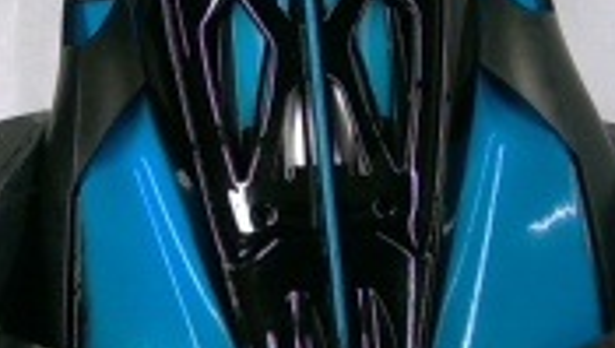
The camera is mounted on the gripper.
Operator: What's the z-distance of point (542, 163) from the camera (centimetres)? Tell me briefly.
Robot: About 7.7 cm.
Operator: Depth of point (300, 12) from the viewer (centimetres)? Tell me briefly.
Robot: Somewhere near 7.6 cm.
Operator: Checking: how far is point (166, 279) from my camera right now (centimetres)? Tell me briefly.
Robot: 7.1 cm or so.
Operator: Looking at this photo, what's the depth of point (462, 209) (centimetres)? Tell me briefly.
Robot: 7.5 cm or so.
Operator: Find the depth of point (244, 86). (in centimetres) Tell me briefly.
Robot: Close to 7.5 cm.
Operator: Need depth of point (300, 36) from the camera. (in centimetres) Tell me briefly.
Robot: It's 7.5 cm away.
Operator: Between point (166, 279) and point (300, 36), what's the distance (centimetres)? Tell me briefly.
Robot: They're about 2.7 cm apart.
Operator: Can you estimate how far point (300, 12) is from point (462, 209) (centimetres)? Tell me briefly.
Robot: 2.5 cm or so.
